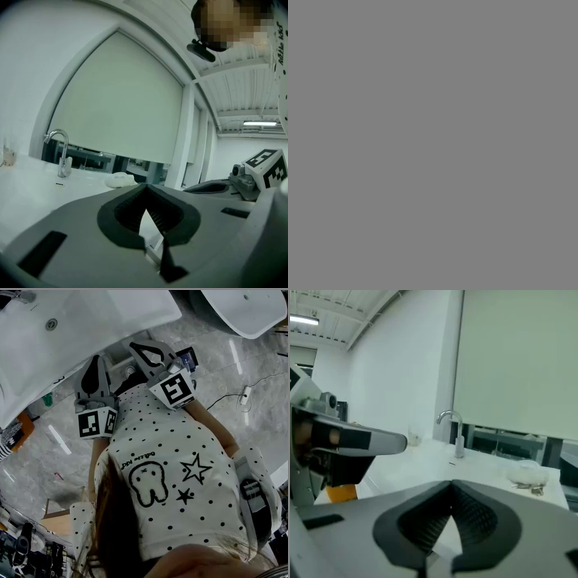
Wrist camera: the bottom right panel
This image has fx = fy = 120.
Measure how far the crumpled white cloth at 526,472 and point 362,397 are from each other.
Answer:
87.7 inches
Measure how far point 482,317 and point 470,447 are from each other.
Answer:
51.5 inches
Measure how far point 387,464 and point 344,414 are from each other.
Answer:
118.8 inches
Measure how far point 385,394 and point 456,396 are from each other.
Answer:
33.2 inches
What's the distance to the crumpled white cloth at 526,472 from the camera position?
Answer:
15.0 inches
